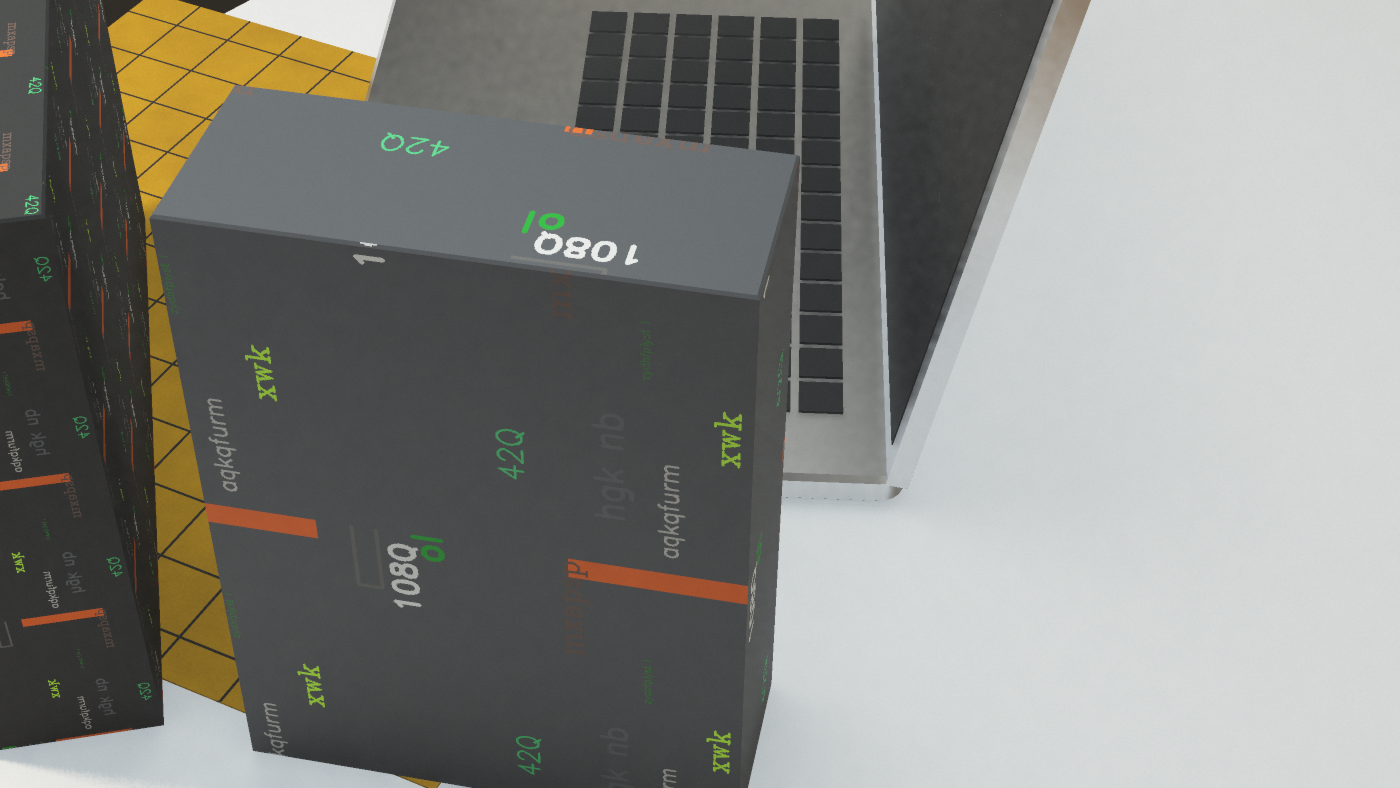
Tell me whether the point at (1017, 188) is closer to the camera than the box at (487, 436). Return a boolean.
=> false
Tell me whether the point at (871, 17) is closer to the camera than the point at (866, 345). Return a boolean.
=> false
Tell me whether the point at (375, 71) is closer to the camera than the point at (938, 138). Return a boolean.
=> false
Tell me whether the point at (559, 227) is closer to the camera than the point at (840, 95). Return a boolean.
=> true
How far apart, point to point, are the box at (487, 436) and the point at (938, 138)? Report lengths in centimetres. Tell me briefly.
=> Somewhere around 26.7 centimeters.
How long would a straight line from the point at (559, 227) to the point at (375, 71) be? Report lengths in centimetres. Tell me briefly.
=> 42.9 centimeters
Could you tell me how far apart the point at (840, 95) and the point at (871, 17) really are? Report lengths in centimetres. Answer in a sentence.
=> My estimate is 6.5 centimeters.
